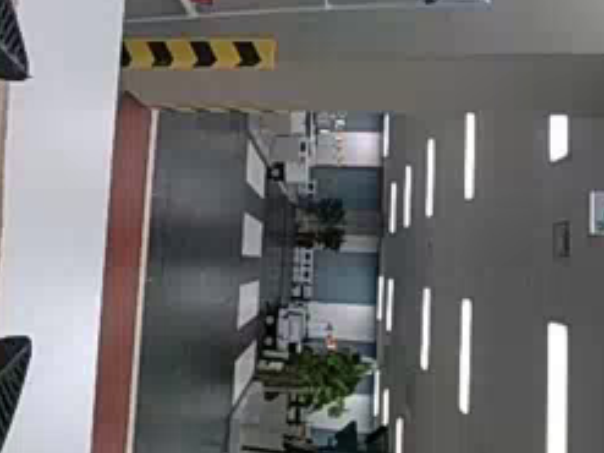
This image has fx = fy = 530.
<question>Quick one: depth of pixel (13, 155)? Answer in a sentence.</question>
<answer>The z-distance from the camera to pixel (13, 155) is 0.39 metres.</answer>
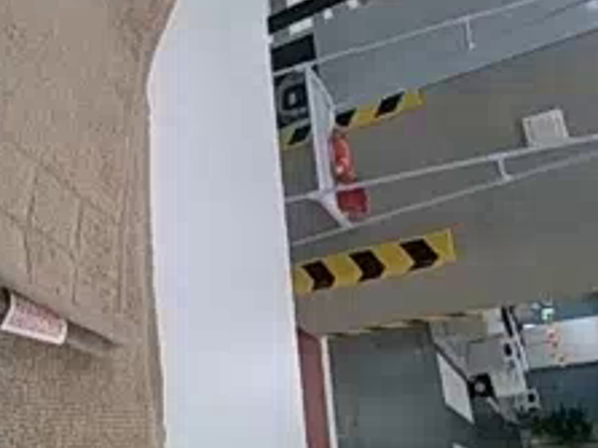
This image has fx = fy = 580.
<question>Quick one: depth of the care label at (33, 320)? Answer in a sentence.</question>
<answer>The z-distance from the camera to the care label at (33, 320) is 0.20 metres.</answer>
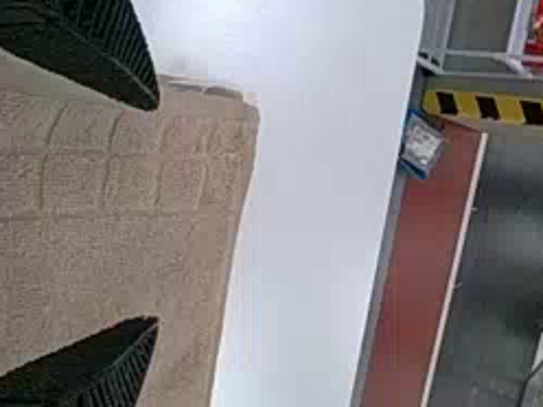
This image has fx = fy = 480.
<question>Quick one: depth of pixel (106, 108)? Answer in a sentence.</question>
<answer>The z-distance from the camera to pixel (106, 108) is 0.24 metres.</answer>
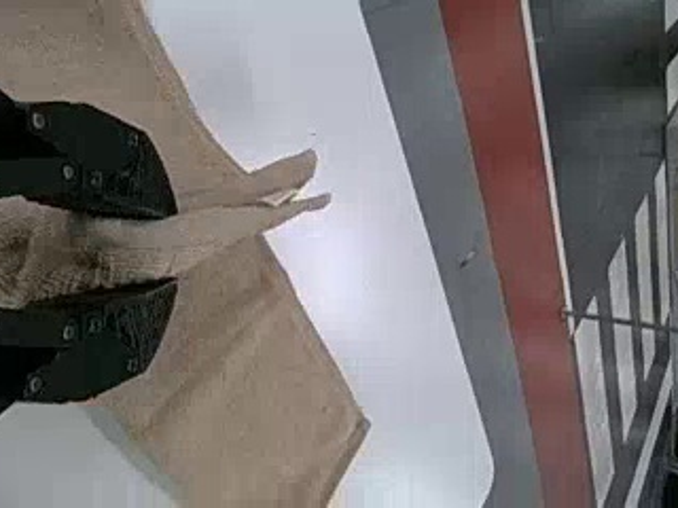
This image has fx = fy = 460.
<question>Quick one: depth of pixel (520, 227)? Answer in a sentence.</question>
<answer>The z-distance from the camera to pixel (520, 227) is 2.94 metres.</answer>
